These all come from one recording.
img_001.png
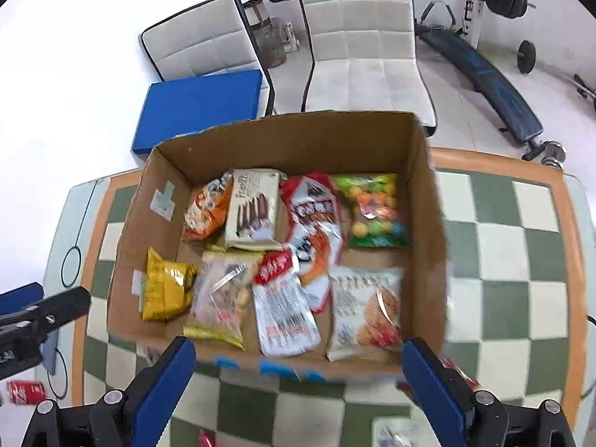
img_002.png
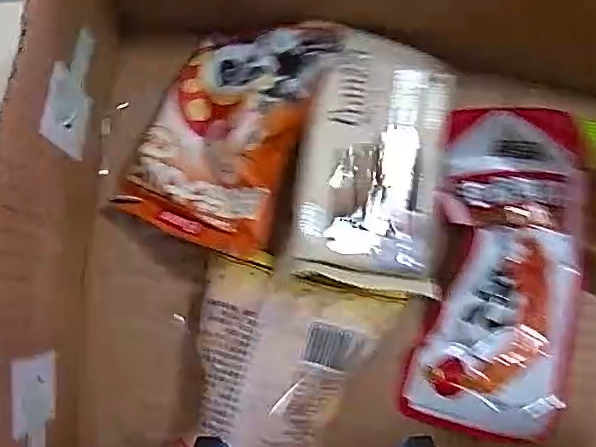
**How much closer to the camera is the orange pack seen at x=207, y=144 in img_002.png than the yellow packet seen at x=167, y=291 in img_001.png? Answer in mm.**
59 mm

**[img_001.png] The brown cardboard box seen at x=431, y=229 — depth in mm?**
218 mm

